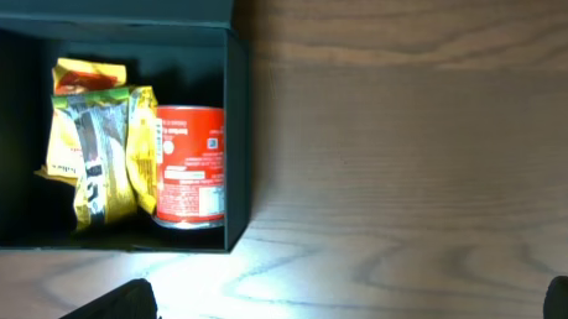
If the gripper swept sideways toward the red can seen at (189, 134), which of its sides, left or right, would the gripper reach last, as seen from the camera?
Left
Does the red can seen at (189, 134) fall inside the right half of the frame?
No
